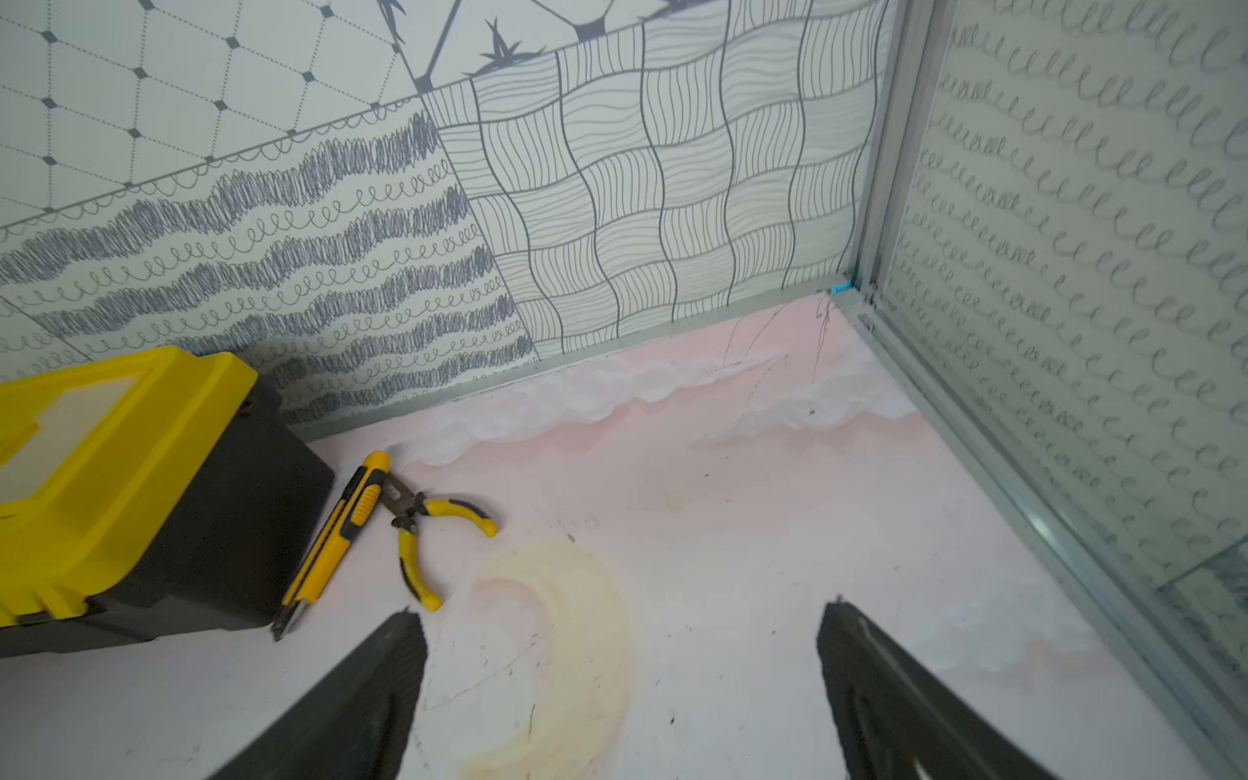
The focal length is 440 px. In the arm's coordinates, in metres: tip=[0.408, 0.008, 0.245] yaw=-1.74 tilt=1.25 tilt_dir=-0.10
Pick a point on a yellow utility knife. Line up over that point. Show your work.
Yellow utility knife: pixel (337, 533)
Spot straight below the gripper: (701, 770)
Error right in the image ~ -0.303 m
Error up in the image ~ 0.155 m
Image right, in the arm's axes = (cos(yaw), sin(yaw)) = (cos(-1.74), sin(-1.74)) = (-0.168, -0.986)
Image up, in the arm's axes = (-sin(yaw), cos(yaw)) = (0.986, -0.168)
Move = error right * image right + error up * image up = -0.303 * (-0.168, -0.986) + 0.155 * (0.986, -0.168) = (0.204, 0.273) m
Target = tip + move = (0.408, 0.008) + (0.204, 0.273) = (0.612, 0.281) m
Distance to move = sqrt(0.204**2 + 0.273**2) = 0.341 m
Lined up already (within 0.02 m)? 0.341 >= 0.02, so no
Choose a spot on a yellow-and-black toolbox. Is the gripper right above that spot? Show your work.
Yellow-and-black toolbox: pixel (135, 474)
Spot straight below the gripper: (701, 770)
Error right in the image ~ -0.354 m
Error up in the image ~ 0.135 m
Image right, in the arm's axes = (cos(yaw), sin(yaw)) = (cos(-1.74), sin(-1.74)) = (-0.168, -0.986)
Image up, in the arm's axes = (-sin(yaw), cos(yaw)) = (0.986, -0.168)
Move = error right * image right + error up * image up = -0.354 * (-0.168, -0.986) + 0.135 * (0.986, -0.168) = (0.193, 0.326) m
Target = tip + move = (0.408, 0.008) + (0.193, 0.326) = (0.601, 0.334) m
Distance to move = sqrt(0.193**2 + 0.326**2) = 0.379 m
Lined up (within 0.02 m)? 0.379 >= 0.02, so no
